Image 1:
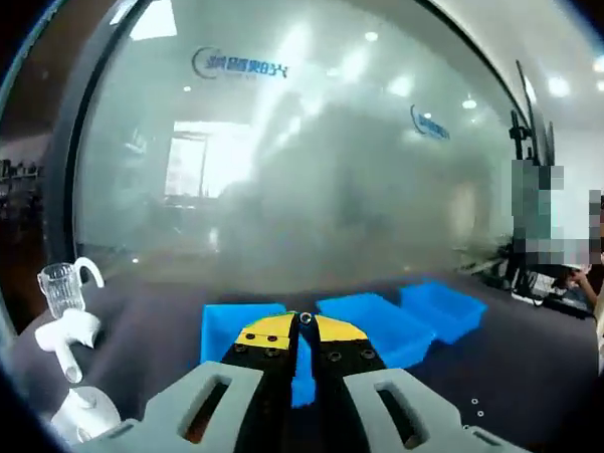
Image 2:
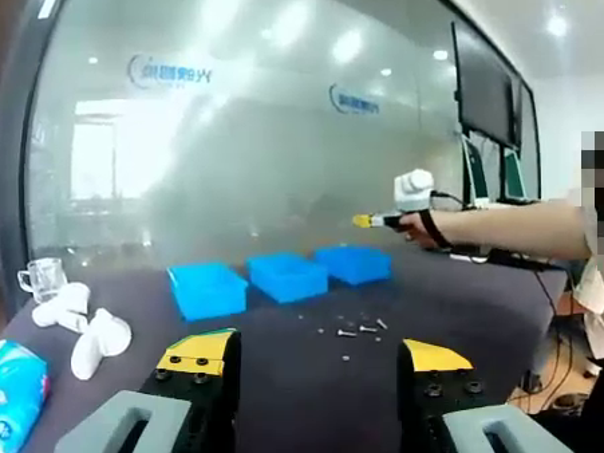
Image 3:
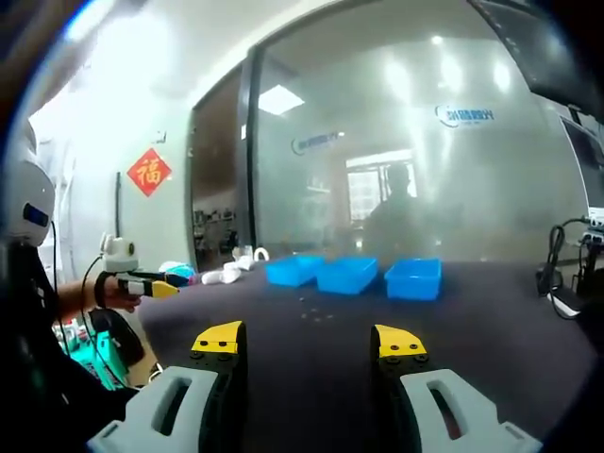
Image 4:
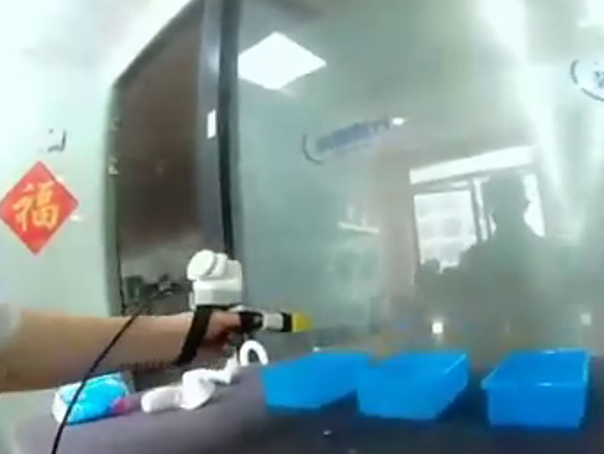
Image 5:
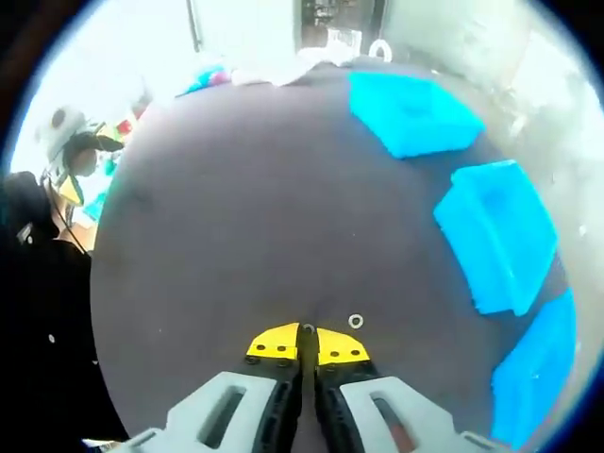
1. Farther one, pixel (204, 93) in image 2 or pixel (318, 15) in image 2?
Pixel (318, 15) in image 2.
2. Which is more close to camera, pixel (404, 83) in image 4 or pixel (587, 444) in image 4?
Pixel (587, 444) in image 4.
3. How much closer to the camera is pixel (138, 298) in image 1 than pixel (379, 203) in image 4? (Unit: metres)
0.488 m.
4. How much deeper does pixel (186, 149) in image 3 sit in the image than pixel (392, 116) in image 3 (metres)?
0.876 m.
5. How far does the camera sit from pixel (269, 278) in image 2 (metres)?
0.551 m.
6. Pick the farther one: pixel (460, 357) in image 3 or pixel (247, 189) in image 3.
Pixel (247, 189) in image 3.
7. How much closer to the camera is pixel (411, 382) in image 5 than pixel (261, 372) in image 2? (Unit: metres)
0.213 m.
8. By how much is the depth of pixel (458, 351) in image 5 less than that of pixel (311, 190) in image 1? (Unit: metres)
0.369 m.
